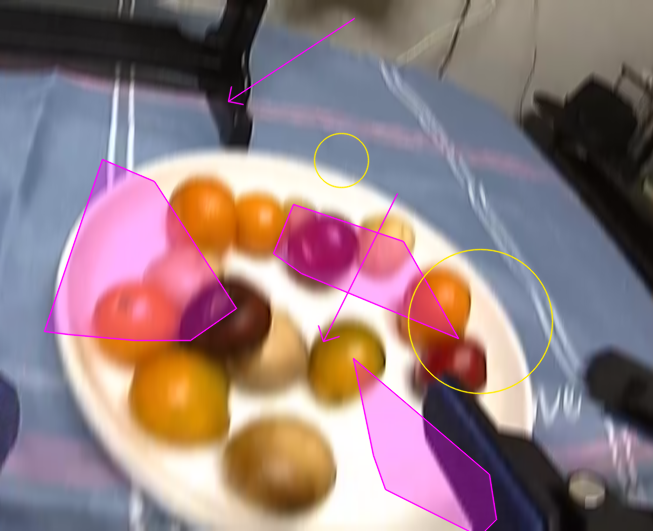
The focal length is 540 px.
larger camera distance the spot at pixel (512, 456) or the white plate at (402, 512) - The white plate at (402, 512)
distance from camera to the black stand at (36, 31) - 33.1 cm
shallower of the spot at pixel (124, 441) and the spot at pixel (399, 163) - The spot at pixel (124, 441)
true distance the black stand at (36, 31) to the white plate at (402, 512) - 39.6 cm
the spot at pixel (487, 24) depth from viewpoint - 116.9 cm
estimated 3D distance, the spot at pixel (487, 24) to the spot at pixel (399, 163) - 92.0 cm
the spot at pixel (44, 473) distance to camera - 16.7 cm
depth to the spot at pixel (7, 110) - 31.1 cm
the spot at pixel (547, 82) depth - 132.5 cm
